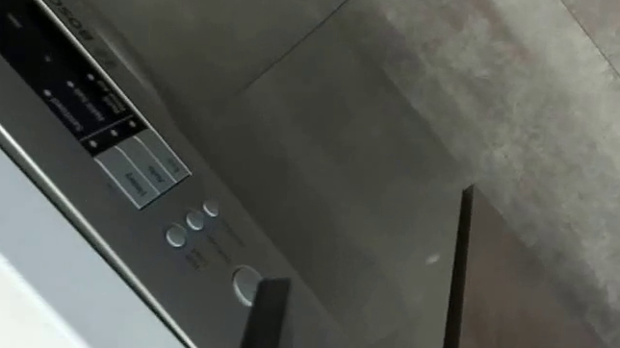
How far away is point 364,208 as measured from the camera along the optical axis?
1134 millimetres

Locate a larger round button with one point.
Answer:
(243, 282)

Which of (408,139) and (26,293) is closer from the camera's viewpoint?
(26,293)

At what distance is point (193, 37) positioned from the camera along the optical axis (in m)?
1.13

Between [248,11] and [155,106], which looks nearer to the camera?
[155,106]

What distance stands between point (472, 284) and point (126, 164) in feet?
1.55

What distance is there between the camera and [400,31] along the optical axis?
1.06 metres

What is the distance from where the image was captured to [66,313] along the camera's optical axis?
0.25 meters

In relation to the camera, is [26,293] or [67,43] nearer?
[26,293]

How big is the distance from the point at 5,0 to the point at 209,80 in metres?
0.81

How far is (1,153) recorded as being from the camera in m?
0.28

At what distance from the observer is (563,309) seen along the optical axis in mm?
983

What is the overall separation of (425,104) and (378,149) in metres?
0.10

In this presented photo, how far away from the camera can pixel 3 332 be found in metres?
0.26

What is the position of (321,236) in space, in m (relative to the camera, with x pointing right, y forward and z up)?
(0.019, 1.156, -0.104)

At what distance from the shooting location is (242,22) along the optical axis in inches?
43.74

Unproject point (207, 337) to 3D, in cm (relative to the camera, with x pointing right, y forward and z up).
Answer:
(-4.3, 30.0, -7.0)

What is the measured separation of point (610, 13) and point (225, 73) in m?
0.57
